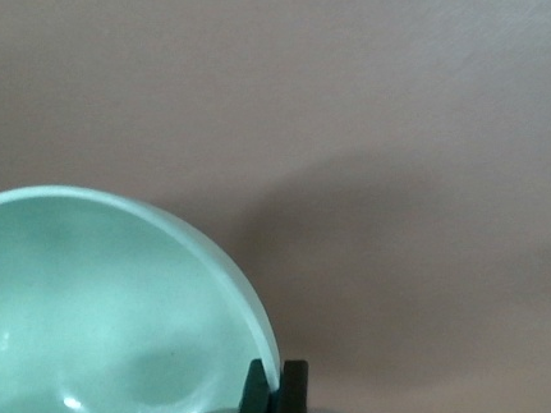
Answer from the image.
- depth check: the green bowl at x=65, y=329 vs the surface at x=63, y=3, which is farther
Answer in a sentence.
- I'd go with the surface at x=63, y=3.
- How far is the surface at x=219, y=366 from where the picture was taken? Tell me briefly.
- Somewhere near 18.6 cm.
- How far back from the surface at x=106, y=269 is the surface at x=471, y=193 along the optical axis? Tell me briefly.
- Estimated 6.7 cm.
- The surface at x=197, y=62: more than 10 cm from the lens or not? (yes/no)
- yes
- For this image, determine the depth of the surface at x=472, y=224. Tell me briefly.
- Depth: 25.8 cm.
